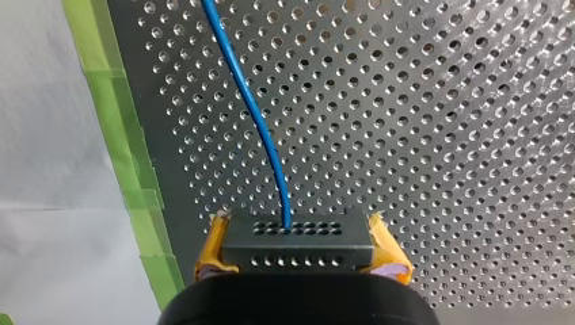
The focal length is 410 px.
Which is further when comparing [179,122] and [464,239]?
[464,239]

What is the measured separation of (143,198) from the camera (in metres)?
0.437

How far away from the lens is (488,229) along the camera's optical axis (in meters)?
0.408

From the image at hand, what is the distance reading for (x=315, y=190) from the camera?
407mm

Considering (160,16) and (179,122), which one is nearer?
(160,16)

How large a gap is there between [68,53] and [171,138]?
0.376ft

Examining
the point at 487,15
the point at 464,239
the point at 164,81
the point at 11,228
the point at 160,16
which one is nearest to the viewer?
the point at 487,15

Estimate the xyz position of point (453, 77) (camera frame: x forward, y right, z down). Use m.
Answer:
(0.337, 0.135, -0.079)

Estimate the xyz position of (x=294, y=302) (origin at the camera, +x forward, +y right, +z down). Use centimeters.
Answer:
(7.7, 0.1, 2.4)

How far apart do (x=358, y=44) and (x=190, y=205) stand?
9.31 inches

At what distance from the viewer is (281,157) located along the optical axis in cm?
39.3

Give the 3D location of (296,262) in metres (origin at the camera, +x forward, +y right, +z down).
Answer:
(0.112, 0.002, 0.024)

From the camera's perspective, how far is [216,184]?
41.7cm

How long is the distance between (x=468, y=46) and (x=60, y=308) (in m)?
0.580

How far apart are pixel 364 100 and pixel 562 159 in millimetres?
183

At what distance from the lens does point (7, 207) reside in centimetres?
47.8

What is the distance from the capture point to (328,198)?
0.410 metres

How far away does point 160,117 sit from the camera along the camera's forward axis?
15.16 inches

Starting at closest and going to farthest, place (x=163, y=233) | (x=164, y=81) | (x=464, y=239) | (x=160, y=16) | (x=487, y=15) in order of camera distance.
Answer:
(x=487, y=15) → (x=160, y=16) → (x=164, y=81) → (x=464, y=239) → (x=163, y=233)

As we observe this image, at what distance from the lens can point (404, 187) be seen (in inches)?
15.52

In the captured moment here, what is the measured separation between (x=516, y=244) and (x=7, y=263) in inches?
23.78

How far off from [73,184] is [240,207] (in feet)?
0.604

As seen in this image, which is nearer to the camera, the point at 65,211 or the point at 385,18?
the point at 385,18
